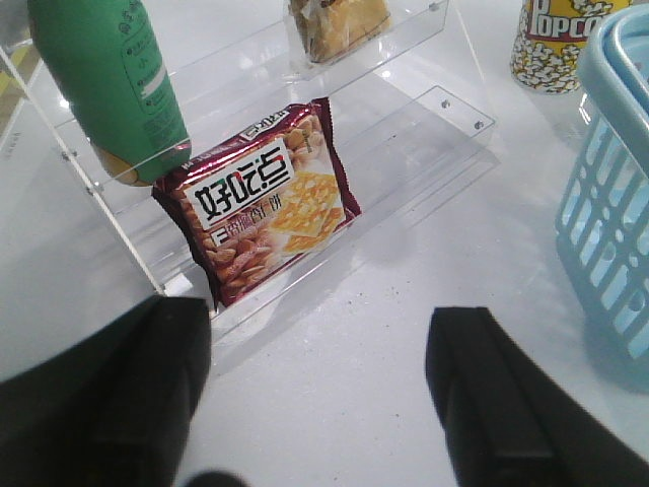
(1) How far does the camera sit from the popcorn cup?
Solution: 494 millimeters
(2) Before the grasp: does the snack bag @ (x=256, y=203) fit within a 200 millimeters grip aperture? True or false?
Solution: true
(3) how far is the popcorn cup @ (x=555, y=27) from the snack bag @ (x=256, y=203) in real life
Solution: 355 millimeters
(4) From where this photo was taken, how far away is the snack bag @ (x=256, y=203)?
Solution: 361 millimeters
